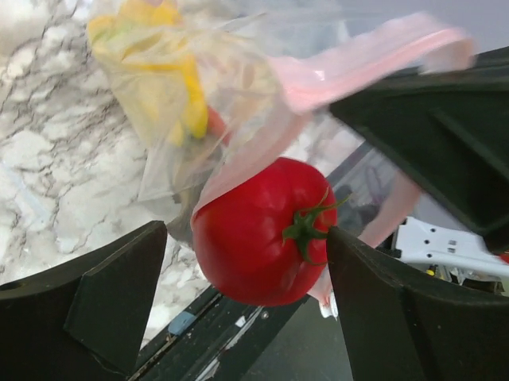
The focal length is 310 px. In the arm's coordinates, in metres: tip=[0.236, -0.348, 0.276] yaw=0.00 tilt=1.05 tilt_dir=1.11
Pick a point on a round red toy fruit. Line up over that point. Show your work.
Round red toy fruit: at (258, 239)
Going straight down, the gripper lands at: (243, 233)
Error right in the picture ≈ 0.003 m
Error up in the picture ≈ -0.003 m
Picture right, in the arm's axes = (cos(yaw), sin(yaw)) = (cos(0.00), sin(0.00)) = (1.000, 0.000)
Picture up, in the arm's axes = (-sin(yaw), cos(yaw)) = (0.000, 1.000)
Move = error right × picture right + error up × picture up = 0.003 × (1.000, 0.000) + (-0.003) × (0.000, 1.000) = (0.003, -0.003) m
Goal = tip + move = (0.236, -0.348) + (0.003, -0.003) = (0.239, -0.351) m
Distance to move = √(0.003² + (-0.003)²) = 0.004 m
Lined up before moving (within 0.02 m)? 0.004 < 0.02, so yes
